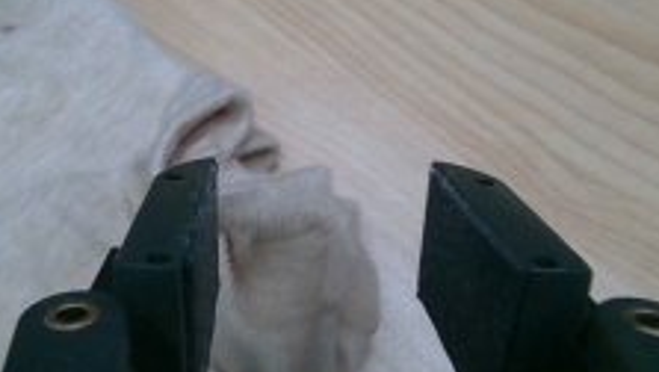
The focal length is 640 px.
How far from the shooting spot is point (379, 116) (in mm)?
178

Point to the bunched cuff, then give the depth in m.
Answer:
[294, 267], 0.112 m

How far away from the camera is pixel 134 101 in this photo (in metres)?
0.156

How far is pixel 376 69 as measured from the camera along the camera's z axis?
18.9cm

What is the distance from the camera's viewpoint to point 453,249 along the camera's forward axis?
94 mm

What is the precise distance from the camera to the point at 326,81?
185 millimetres

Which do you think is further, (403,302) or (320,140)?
(320,140)

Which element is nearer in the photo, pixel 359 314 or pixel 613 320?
pixel 613 320

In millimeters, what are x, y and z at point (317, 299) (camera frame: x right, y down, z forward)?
(-2, 20, 112)

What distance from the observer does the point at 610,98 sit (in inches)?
7.40

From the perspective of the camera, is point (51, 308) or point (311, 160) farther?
point (311, 160)

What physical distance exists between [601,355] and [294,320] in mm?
53

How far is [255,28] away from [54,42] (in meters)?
0.060

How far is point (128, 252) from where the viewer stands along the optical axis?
7.2 cm

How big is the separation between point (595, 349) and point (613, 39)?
0.513 feet

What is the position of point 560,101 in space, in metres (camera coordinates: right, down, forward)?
(0.064, -0.023, 0.186)

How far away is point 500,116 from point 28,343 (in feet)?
0.482

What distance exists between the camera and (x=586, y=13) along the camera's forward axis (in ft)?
0.686
